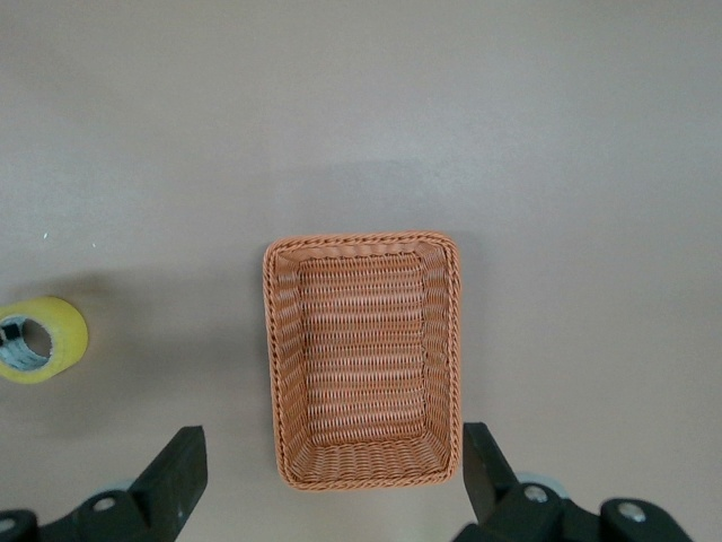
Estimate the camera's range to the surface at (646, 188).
Roughly 590 mm.
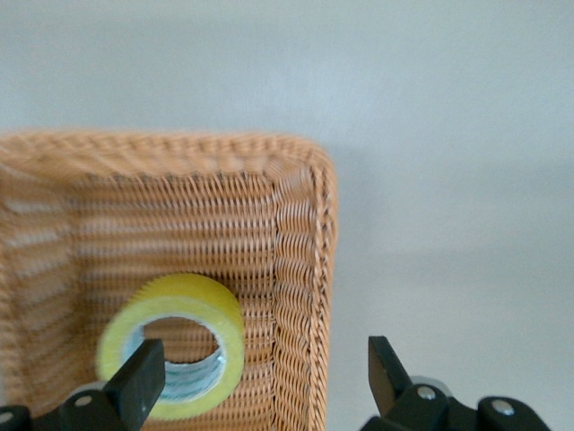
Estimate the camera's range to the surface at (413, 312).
Roughly 341 mm.
